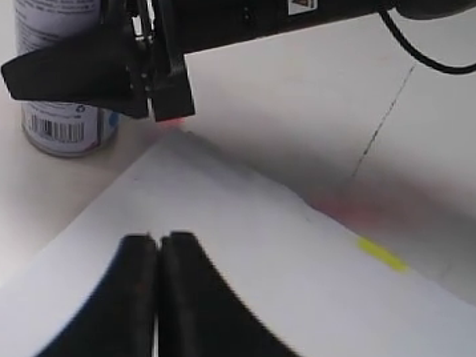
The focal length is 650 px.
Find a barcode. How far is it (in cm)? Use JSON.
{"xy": [63, 132], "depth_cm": 39.2}
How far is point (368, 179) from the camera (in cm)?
44.4
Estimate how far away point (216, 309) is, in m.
0.088
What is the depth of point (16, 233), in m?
0.360
